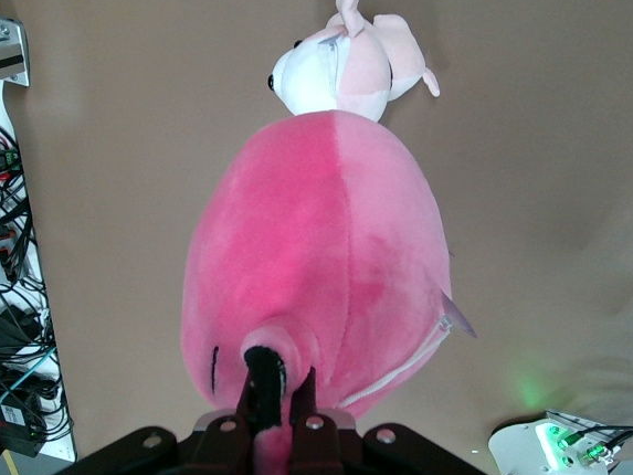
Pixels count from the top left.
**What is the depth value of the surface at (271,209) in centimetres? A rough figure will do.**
~17 cm

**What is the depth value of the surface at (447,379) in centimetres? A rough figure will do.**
~82 cm

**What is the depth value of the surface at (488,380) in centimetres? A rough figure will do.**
~81 cm

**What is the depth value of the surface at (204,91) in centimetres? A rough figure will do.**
~57 cm

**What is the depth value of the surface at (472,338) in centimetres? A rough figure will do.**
~75 cm

